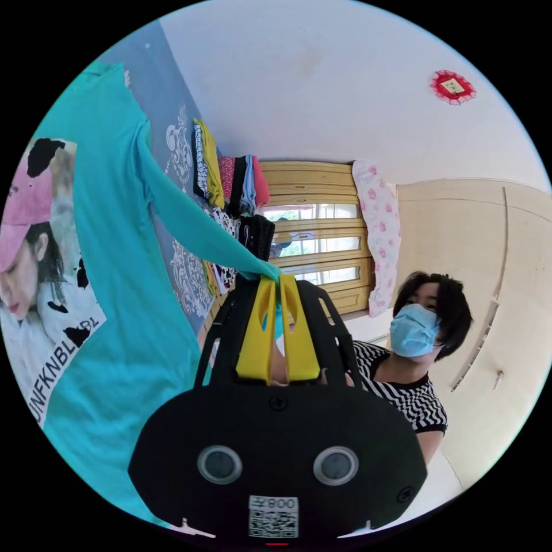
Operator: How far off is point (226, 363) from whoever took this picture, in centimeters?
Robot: 6.4 centimeters
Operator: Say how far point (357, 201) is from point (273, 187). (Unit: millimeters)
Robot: 1031 millimeters
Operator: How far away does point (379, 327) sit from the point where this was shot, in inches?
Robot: 95.2 inches
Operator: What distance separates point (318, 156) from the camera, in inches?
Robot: 56.9 inches
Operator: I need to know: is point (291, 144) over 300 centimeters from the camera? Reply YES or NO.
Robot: NO
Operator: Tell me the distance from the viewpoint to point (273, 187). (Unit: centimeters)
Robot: 156.3 centimeters
